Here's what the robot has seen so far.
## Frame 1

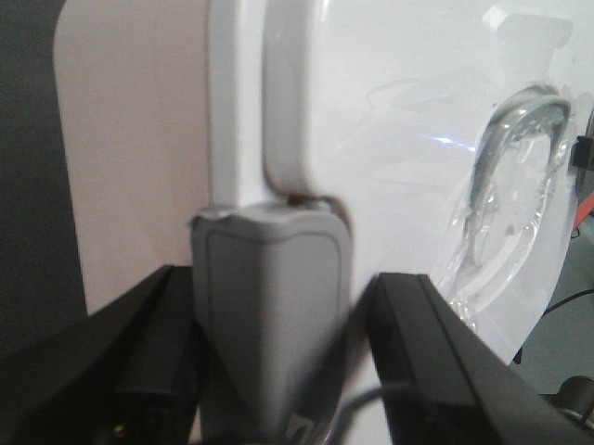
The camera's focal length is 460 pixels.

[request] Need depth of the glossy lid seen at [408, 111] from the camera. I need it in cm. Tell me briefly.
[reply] About 11.4 cm.
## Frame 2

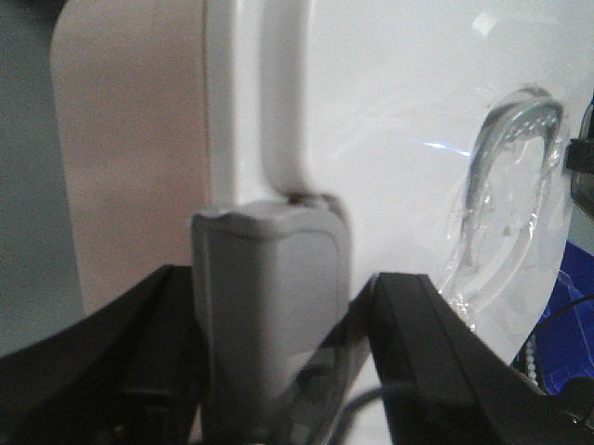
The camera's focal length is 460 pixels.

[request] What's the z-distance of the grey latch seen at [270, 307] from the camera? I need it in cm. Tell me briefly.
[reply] 9.0 cm from the camera.
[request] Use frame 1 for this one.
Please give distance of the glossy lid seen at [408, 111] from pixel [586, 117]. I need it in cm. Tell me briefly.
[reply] They're about 19.6 cm apart.
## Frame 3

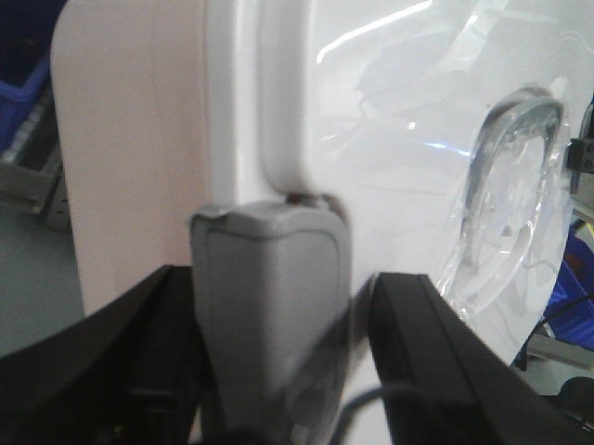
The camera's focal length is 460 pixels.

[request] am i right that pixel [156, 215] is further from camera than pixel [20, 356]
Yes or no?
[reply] Yes.
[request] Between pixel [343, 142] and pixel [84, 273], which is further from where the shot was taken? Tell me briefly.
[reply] Farther: pixel [84, 273]
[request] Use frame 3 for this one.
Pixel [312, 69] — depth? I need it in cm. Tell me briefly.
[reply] Looks like 9.2 cm.
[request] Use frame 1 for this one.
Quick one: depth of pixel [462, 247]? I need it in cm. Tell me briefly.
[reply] It's roughly 17.2 cm from the lens.
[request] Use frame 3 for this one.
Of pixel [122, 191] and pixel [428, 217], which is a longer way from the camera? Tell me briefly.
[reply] Pixel [428, 217], I'd say.
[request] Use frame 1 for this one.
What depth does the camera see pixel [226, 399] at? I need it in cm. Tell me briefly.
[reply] The depth is 9.8 cm.
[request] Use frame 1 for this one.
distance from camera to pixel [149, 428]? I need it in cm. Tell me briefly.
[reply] Somewhere near 7.6 cm.
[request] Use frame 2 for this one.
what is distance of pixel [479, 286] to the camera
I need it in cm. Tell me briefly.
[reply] Roughly 21.8 cm.
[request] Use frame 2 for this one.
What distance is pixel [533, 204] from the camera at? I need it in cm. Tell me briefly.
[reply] Its depth is about 24.1 cm.
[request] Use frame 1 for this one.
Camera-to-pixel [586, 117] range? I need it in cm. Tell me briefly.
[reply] 25.4 cm from the camera.
